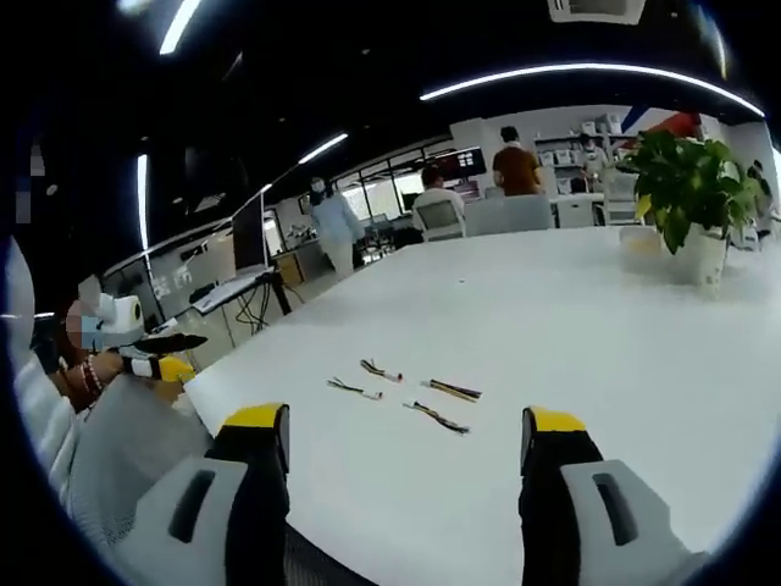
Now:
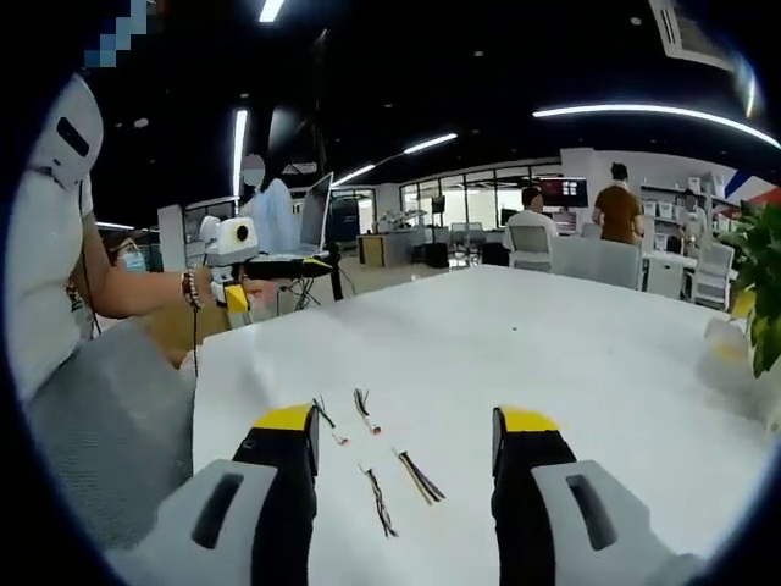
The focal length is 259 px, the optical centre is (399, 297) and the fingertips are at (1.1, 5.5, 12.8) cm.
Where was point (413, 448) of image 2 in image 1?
[436, 376]
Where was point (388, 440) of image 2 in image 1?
[413, 379]
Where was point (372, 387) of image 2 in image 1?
[373, 353]
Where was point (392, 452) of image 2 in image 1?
[422, 385]
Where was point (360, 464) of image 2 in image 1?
[405, 403]
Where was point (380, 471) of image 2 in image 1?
[424, 400]
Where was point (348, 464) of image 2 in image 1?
[392, 409]
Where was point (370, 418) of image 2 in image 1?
[387, 372]
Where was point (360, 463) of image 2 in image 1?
[404, 402]
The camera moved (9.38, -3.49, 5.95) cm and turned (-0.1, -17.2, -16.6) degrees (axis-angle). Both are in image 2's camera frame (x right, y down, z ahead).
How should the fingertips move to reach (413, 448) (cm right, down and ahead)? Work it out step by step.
Match in image 1: (436, 376)
Lens distortion: noticeable, but triangulation still works here
Corrected for the turn = (436, 376) rotated by (0.1, 17.2, 16.6) degrees = (493, 401)
Shift in x = 493 - 413 = 80 px
Pixels from centre = 493 - 399 = 94 px
Depth = (focal length · move right - pixels from centre · move ahead) / shift = (259 · 9.38 - 94 · 5.95) / 80 = (2429.42 - 559.3) / 80 = 1870.12 / 80 = 23.4 cm
Right of the camera ≈ 1.5 cm
Down from the camera ≈ 15.6 cm
From the fingertips = (right, down, depth) - fingertips = (1.5, 15.6, 23.4) - (1.1, 5.5, 12.8) = (0.4, 10.1, 10.6) cm
Would closing now pinch that exact spot? no
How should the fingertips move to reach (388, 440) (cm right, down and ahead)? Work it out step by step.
Match in image 1: (413, 379)
Lens distortion: noticeable, but triangulation still works here
Corrected for the turn = (413, 379) rotated by (0.1, 17.2, 16.6) degrees = (467, 395)
Shift in x = 467 - 388 = 79 px
Pixels from centre = 467 - 399 = 68 px
Depth = (focal length · move right - pixels from centre · move ahead) / shift = (259 · 9.38 - 68 · 5.95) / 79 = (2429.42 - 404.6) / 79 = 2024.82 / 79 = 25.6 cm
Right of the camera ≈ -1.2 cm
Down from the camera ≈ 15.8 cm
From the fingertips = (right, down, depth) - fingertips = (-1.2, 15.8, 25.6) - (1.1, 5.5, 12.8) = (-2.3, 10.3, 12.8) cm
Would closing now pinch that exact spot? no
